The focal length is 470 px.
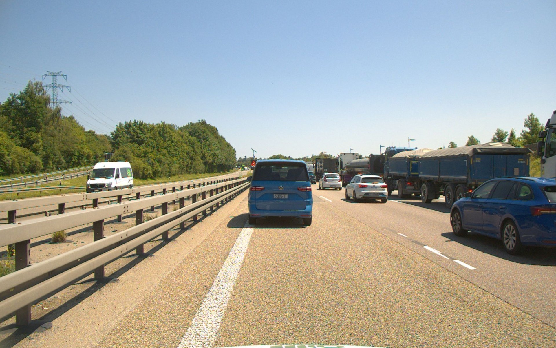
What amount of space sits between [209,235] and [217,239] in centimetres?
76

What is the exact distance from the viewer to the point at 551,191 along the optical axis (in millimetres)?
8392

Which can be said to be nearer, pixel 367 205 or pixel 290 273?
pixel 290 273

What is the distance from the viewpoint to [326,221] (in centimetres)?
1477

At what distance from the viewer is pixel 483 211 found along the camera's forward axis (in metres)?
10.4

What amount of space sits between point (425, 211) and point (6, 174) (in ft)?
248

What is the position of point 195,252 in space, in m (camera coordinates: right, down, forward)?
(-1.67, 1.48, 8.99)

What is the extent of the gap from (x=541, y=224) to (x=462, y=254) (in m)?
1.46

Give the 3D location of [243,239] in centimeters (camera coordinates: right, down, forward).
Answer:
(-89, 149, 1069)

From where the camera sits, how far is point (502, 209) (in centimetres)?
955

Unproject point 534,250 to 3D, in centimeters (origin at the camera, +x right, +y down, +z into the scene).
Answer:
(465, 140, 864)

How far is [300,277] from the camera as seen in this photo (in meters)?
7.02

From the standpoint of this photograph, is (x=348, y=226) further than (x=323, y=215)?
No

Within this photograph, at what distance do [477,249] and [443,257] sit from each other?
4.36ft

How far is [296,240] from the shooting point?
35.1 ft

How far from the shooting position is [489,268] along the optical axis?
25.3 feet

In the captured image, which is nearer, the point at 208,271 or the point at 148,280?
the point at 148,280

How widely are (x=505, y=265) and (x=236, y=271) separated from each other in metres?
4.59

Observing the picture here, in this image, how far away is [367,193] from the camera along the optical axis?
24.1 m

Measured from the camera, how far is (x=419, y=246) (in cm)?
1001

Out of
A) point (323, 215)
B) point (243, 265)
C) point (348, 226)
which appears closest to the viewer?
point (243, 265)

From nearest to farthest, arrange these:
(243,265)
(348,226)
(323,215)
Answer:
(243,265) → (348,226) → (323,215)

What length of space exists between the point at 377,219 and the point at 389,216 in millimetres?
1280
